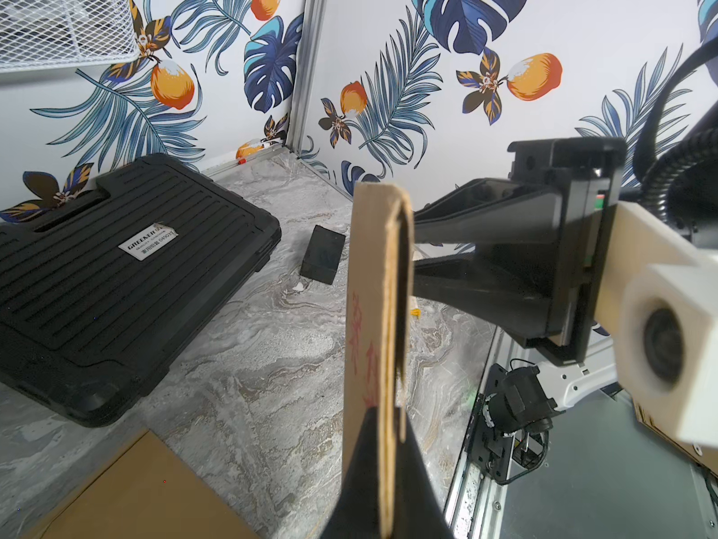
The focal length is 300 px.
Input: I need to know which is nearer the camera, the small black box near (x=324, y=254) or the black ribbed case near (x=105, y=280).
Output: The black ribbed case
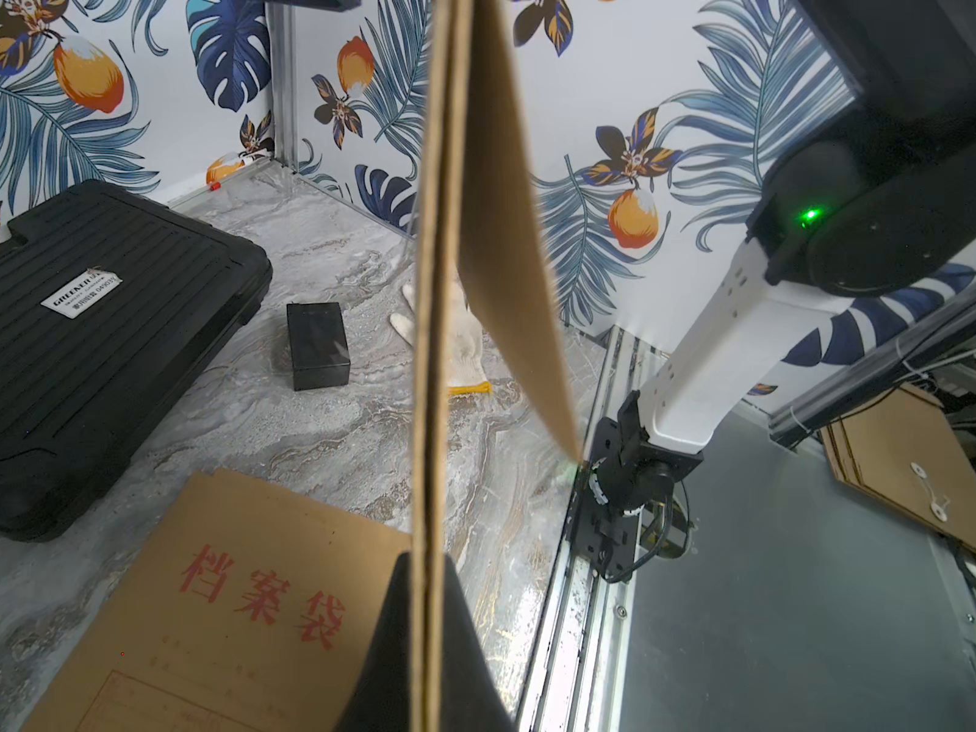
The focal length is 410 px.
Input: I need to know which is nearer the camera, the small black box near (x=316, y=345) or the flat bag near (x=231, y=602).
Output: The flat bag
